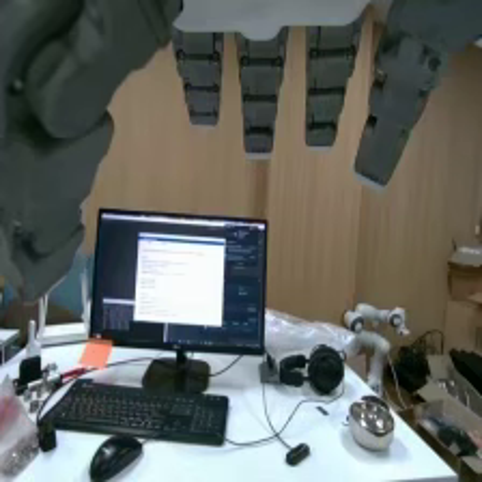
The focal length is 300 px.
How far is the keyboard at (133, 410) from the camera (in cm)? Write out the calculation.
Physical size ≈ 44.6 cm
Opposite edges: (54, 404), (227, 418)
Size in pixels = √((227 - 54)² + (418 - 404)²) = 174 px
Depth = focal length × physical size / size in pixels = 300 × 44.6 / 174 = 76.9 cm
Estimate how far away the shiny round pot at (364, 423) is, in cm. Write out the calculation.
Physical size ≈ 10.6 cm
Opposite edges: (349, 423), (392, 423)
Size in pixels = 392 - 349 = 43 px
Depth = focal length × physical size / size in pixels = 300 × 10.6 / 43 = 74.0 cm
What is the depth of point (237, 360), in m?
1.067
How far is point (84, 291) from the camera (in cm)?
116.0
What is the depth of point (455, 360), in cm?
217.8
